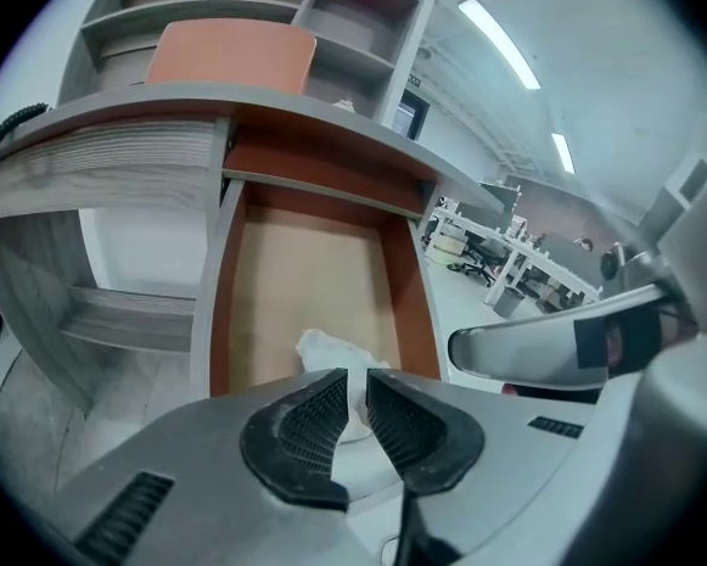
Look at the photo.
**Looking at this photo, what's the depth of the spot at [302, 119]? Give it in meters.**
roughly 0.089 m

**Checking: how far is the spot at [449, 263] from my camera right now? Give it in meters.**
roughly 2.650 m

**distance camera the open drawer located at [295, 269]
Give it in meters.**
roughly 0.181 m

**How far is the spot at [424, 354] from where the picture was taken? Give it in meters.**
roughly 0.167 m

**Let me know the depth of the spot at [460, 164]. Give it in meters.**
roughly 3.165 m

